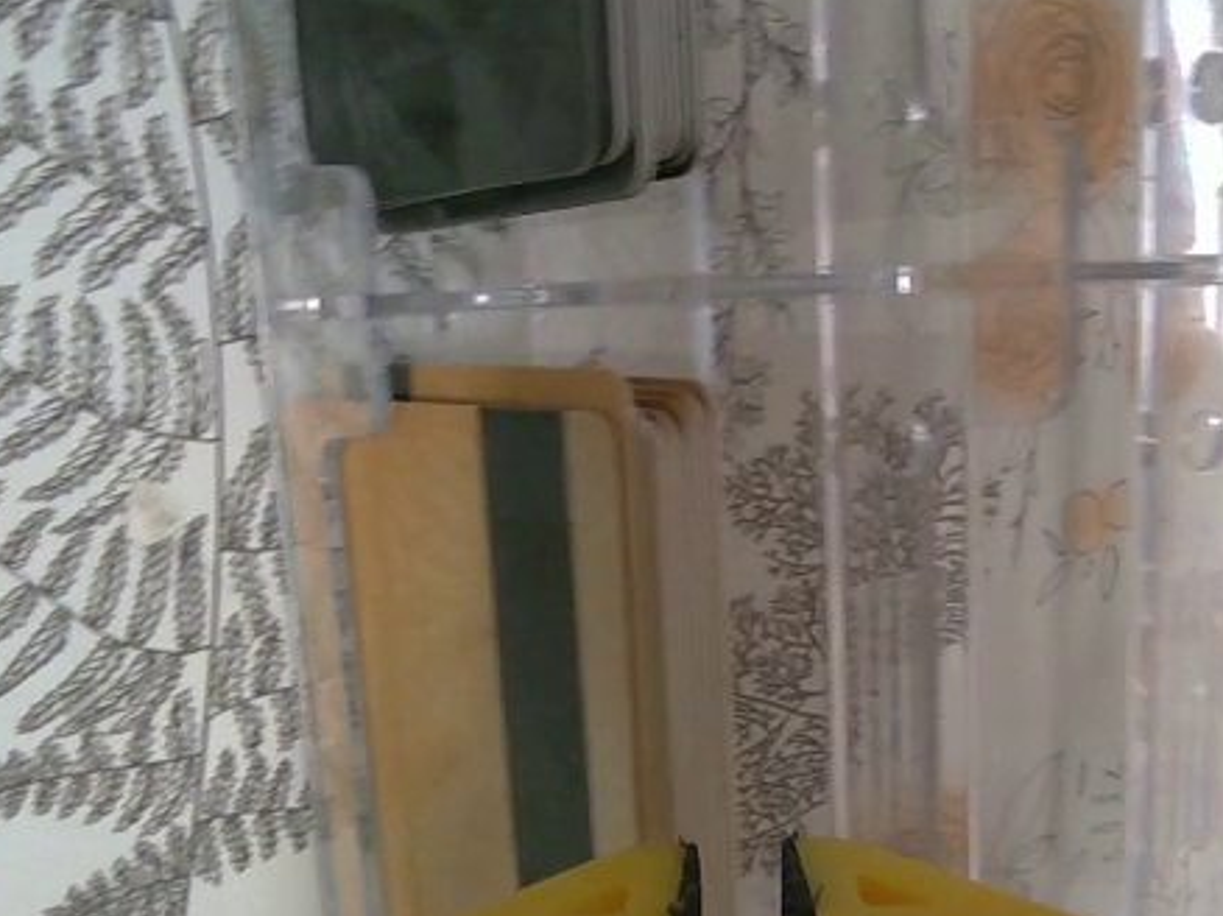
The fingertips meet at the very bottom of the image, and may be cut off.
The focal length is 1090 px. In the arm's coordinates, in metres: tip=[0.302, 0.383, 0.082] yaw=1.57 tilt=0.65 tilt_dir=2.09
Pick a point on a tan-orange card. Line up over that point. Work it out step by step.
Tan-orange card: pixel (487, 646)
Where the gripper would land: (664, 832)
Error right in the picture ~ -0.008 m
Error up in the picture ~ 0.014 m
Picture right, in the arm's axes = (cos(yaw), sin(yaw)) = (cos(1.57), sin(1.57)) = (0.001, 1.000)
Picture up, in the arm's axes = (-sin(yaw), cos(yaw)) = (-1.000, 0.001)
Move = error right * picture right + error up * picture up = -0.008 * (0.001, 1.000) + 0.014 * (-1.000, 0.001) = (-0.014, -0.008) m
Target = tip + move = (0.302, 0.383) + (-0.014, -0.008) = (0.288, 0.375) m
Distance to move = sqrt((-0.014)**2 + (-0.008)**2) = 0.016 m
Already lined up (within 0.02 m)? 0.016 < 0.02, so yes
